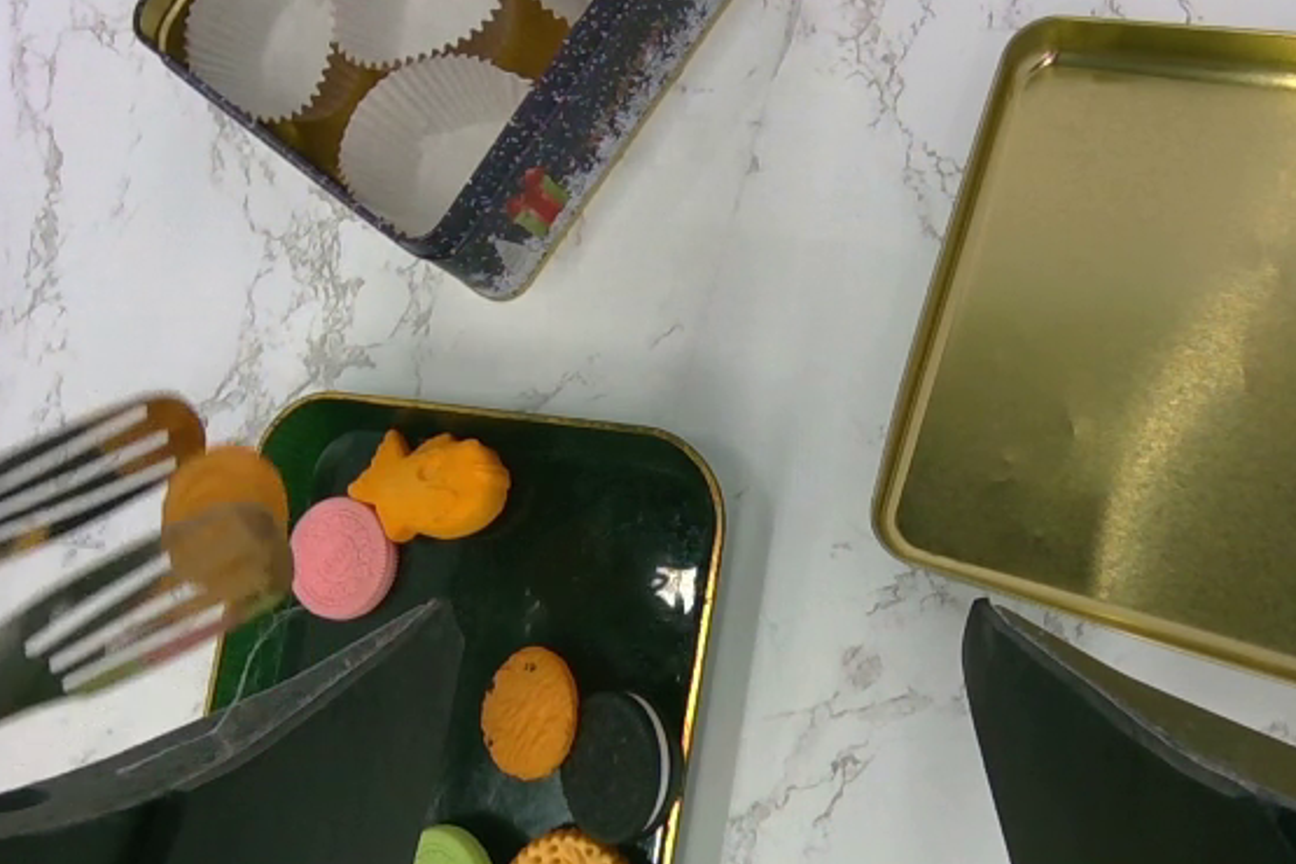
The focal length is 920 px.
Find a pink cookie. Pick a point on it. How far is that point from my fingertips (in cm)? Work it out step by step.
Where the fingertips would meet: at (705, 631), depth: about 14.9 cm
Pink cookie: at (344, 559), depth: about 32.9 cm
Forward = object depth - fingertip depth = 32.9 - 14.9 = 18.0 cm
Right of the fingertips: about -13.3 cm
Down from the fingertips: about -0.1 cm
Distance = sqrt(forward^2 + right^2 + down^2) = sqrt(18.0^2 + (-13.3)^2 + (-0.1)^2) = 22.4 cm
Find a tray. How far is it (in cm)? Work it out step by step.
Pixel: (1180, 421)
Edge pixels: (1169, 640), (1214, 30)
Apparent size = sqrt((1214 - 1169)^2 + (640 - 30)^2) = 612 px
Actual size: about 17.8 cm
Depth = focal length * actual size / apparent size = 920 * 17.8 / 612 = 26.8 cm
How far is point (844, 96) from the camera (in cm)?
30.7
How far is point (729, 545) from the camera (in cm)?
30.0
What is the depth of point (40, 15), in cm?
43.0
